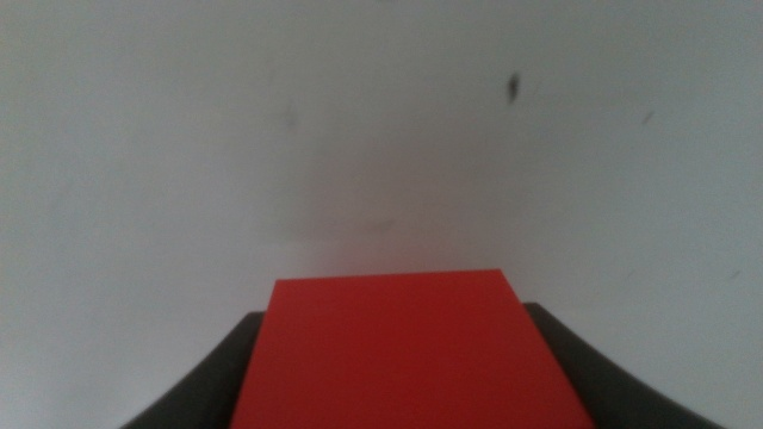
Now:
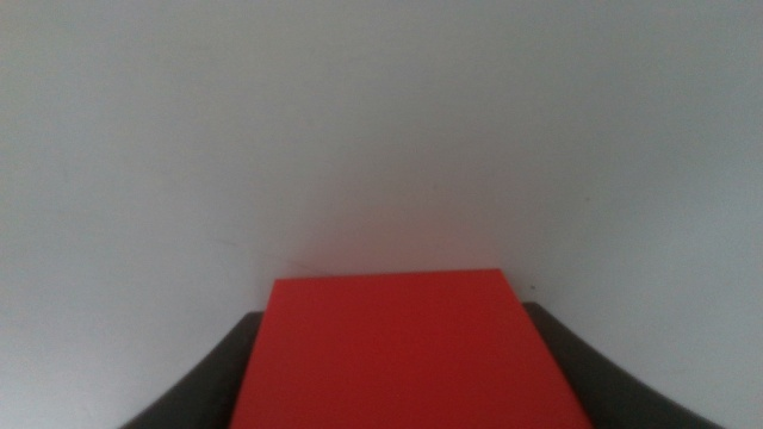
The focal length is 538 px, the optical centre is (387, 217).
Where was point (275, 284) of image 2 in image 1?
moved
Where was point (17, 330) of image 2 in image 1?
out of view
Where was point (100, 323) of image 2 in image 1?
[73, 32]
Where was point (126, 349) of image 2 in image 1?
[101, 66]
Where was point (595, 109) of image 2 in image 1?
out of view
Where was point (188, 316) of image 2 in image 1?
[169, 25]
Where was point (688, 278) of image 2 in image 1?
out of view
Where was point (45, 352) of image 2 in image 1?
[12, 68]
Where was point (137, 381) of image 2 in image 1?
[112, 108]
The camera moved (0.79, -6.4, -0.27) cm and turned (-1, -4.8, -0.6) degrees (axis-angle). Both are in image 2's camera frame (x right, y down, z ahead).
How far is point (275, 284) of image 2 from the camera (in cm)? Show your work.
In image 1: it moved, so can't triangulate
Depth by eye ~ 11.5 cm
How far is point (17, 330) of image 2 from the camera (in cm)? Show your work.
In image 1: out of view, so can't triangulate
Depth by eye ~ 11.9 cm
